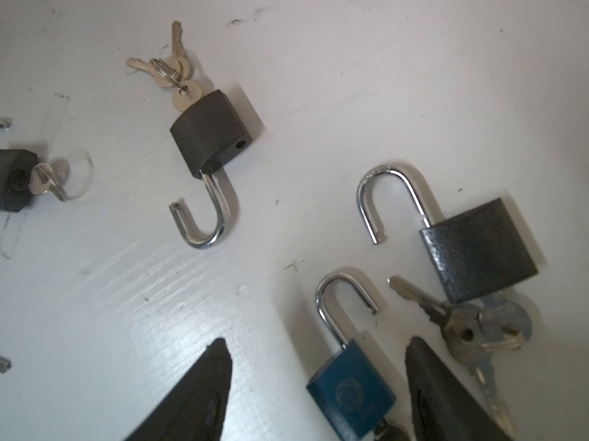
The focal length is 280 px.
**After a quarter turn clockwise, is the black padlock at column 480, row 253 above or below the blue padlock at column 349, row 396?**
below

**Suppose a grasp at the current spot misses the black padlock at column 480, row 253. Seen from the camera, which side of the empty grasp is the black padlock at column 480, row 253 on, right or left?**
right

